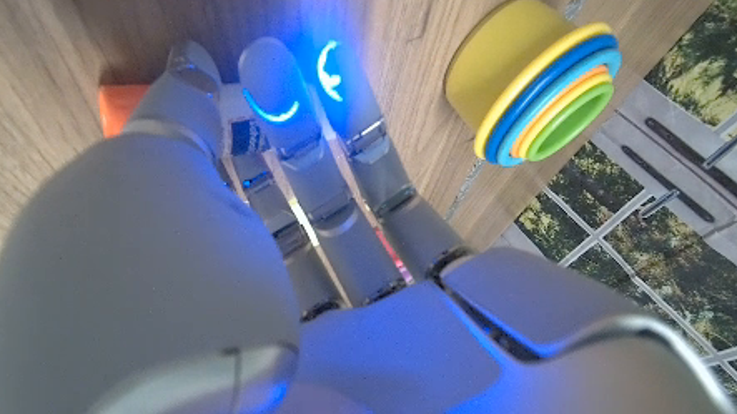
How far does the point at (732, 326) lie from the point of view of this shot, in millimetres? Looks like 529 millimetres.
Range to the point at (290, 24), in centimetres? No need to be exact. Around 15 centimetres.
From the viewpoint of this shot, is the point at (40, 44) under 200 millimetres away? yes
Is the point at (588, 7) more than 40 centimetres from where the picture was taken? no
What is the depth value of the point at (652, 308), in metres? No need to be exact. 0.61 metres from the camera.
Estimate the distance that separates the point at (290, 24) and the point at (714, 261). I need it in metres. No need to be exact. Estimated: 0.59 metres.
